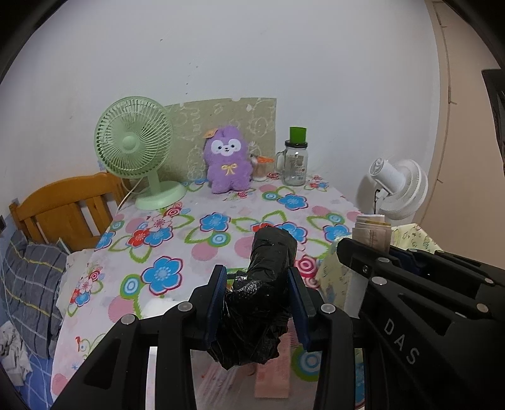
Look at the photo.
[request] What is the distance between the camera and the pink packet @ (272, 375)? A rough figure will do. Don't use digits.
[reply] Seven inches.
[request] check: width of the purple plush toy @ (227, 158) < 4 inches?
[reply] No.
